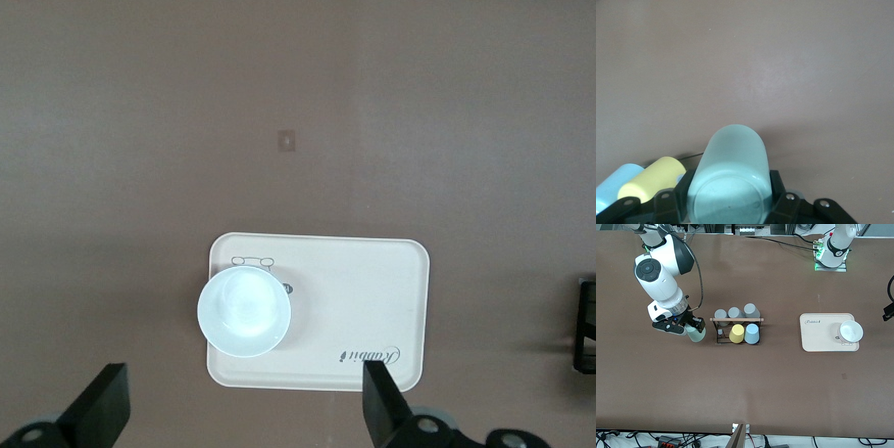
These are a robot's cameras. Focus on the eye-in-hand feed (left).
The distance from the fingertips to the bowl at column 245, row 313 is 388 millimeters.
